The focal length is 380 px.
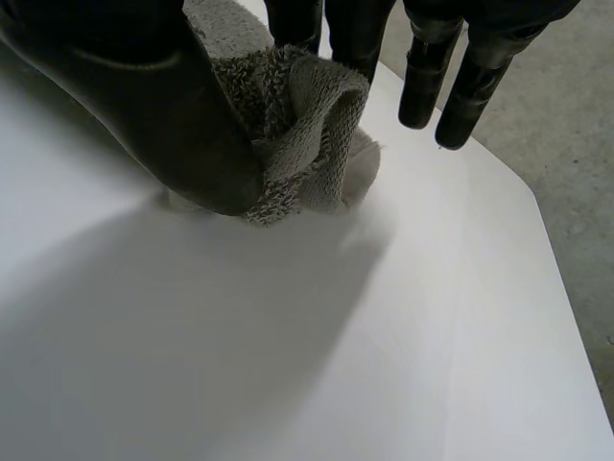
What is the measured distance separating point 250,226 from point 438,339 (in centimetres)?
10.8

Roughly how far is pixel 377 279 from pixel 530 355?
0.412 feet

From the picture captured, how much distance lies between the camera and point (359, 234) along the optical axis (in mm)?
202

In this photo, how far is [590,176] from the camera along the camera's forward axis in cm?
57.0

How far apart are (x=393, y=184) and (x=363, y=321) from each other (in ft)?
0.47

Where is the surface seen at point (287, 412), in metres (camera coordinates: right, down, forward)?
(-0.005, 0.057, 0.116)

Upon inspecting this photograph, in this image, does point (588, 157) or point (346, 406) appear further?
point (588, 157)

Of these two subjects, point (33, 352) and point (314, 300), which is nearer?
point (33, 352)

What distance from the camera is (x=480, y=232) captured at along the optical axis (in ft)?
1.04

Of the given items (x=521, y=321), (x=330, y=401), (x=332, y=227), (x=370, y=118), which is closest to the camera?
(x=330, y=401)

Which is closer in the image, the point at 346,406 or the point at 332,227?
the point at 346,406

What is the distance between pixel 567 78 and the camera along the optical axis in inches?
20.90

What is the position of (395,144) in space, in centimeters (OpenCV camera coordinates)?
(8.6, -7.7, 35.2)

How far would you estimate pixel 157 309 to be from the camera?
0.11 m

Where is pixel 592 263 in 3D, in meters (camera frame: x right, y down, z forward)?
(0.480, 0.060, 0.622)

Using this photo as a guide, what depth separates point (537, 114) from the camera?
56.3 cm

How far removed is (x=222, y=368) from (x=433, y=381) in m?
0.10

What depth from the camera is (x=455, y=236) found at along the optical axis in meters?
0.28

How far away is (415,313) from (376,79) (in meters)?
0.40

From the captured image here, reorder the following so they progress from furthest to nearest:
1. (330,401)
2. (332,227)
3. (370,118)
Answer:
(370,118) → (332,227) → (330,401)

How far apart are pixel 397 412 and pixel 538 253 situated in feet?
1.05

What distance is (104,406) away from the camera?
0.299 ft

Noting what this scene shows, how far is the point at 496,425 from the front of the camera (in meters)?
0.17
